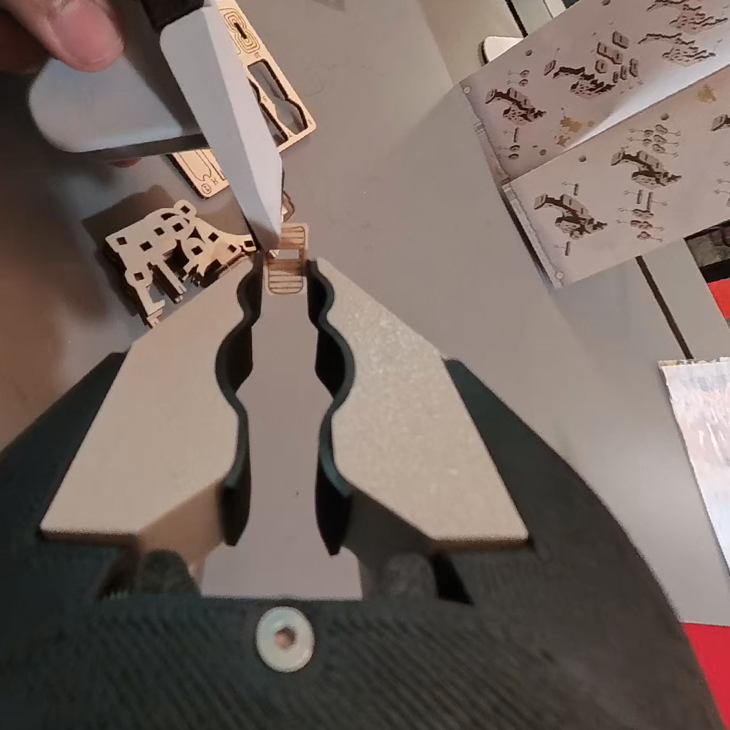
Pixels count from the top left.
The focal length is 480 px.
1. If I'm looking through this camera, how far away is point column 587, row 390? Give it in centimeters. Leave out the unit.
39.0
2. Which is the closer of the two, point column 554, row 77 or point column 727, row 411?
point column 554, row 77
3. Of the two, point column 493, row 556 and point column 265, row 43, which is closest to the camera?
point column 493, row 556
4. Range to point column 80, row 434? Give it in centimeters. Leave out the unit.
7.3
5. does point column 712, row 204 sit further than 52 cm away from the lens
No
6. Point column 80, row 434 to point column 712, row 204, how far? Give it in centimeters. Leave out the unit.
39.8
